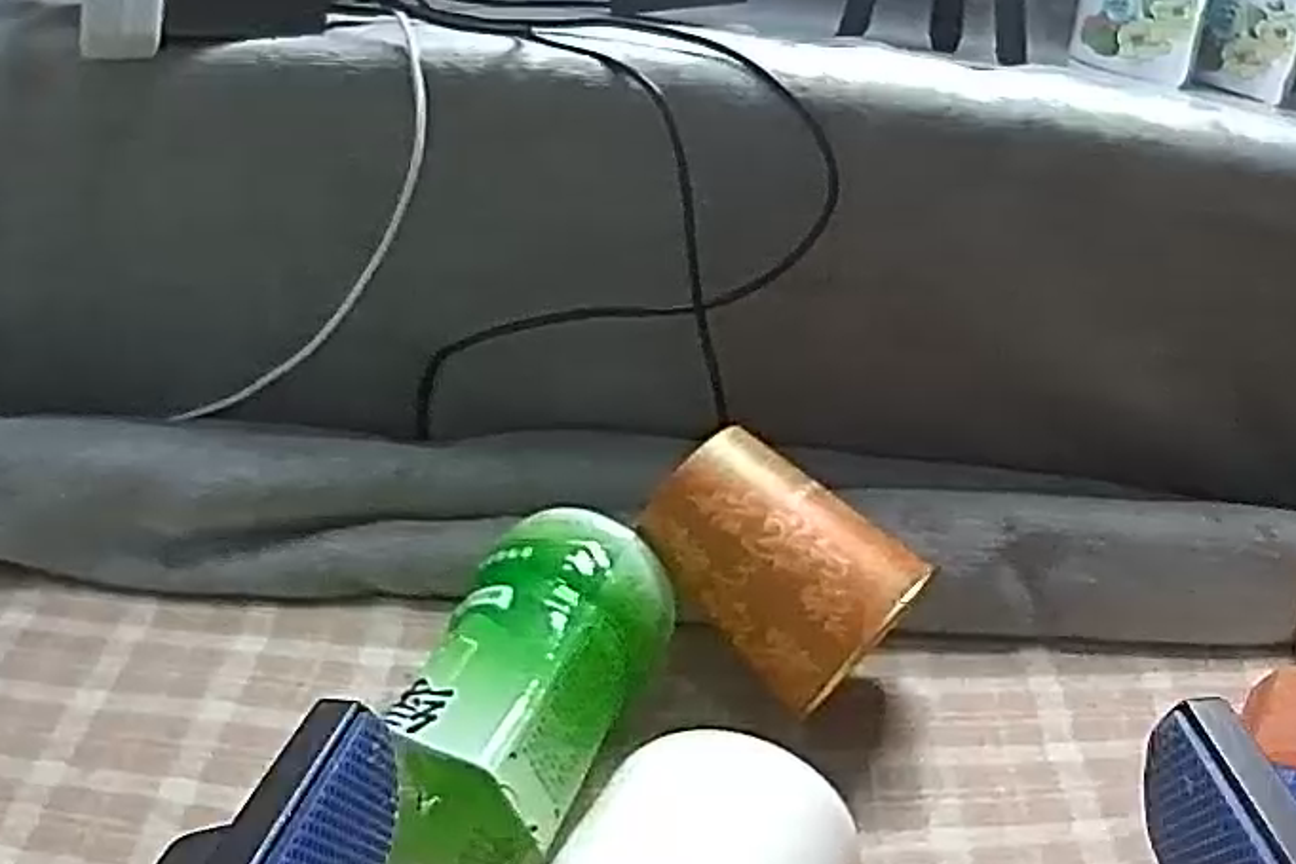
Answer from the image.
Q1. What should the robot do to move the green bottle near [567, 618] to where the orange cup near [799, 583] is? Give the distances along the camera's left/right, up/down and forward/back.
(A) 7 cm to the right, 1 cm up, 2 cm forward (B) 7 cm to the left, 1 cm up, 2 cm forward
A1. (A) 7 cm to the right, 1 cm up, 2 cm forward

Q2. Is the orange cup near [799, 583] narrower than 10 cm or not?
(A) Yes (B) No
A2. (A) Yes

